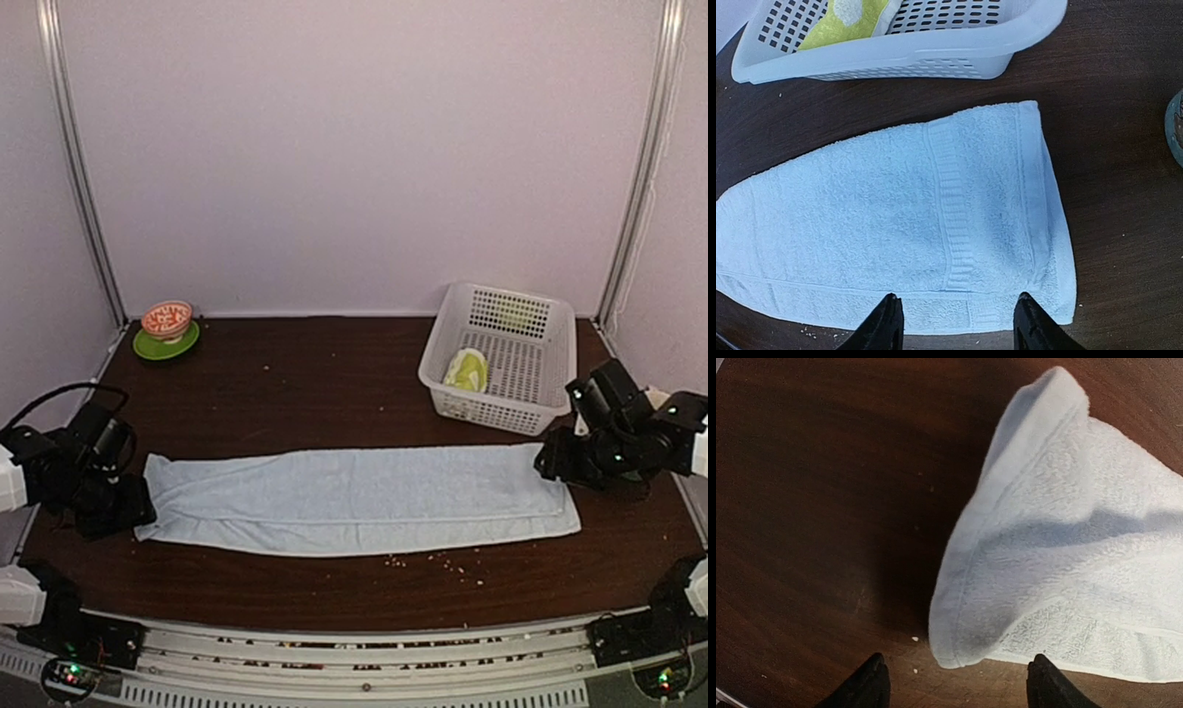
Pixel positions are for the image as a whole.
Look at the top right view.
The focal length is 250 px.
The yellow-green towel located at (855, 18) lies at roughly one hundred seventy-five millimetres from the camera.
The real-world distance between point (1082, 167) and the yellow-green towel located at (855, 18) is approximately two hundred twenty-four millimetres.
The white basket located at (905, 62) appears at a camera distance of ninety-seven millimetres.
